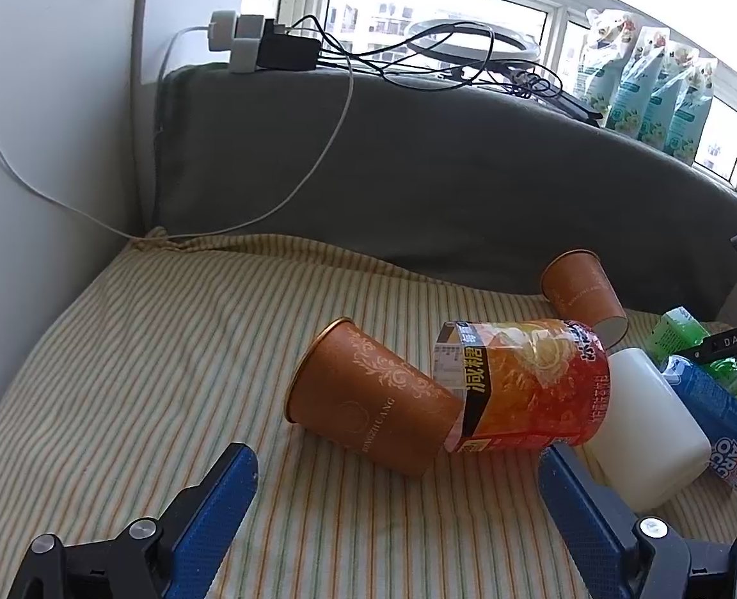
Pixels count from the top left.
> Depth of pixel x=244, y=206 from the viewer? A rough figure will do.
The distance between the lens and pixel x=244, y=206 is 420 mm.
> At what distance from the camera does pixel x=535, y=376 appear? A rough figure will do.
The z-distance from the camera to pixel x=535, y=376 is 191 mm.
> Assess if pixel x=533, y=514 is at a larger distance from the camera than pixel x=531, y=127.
no
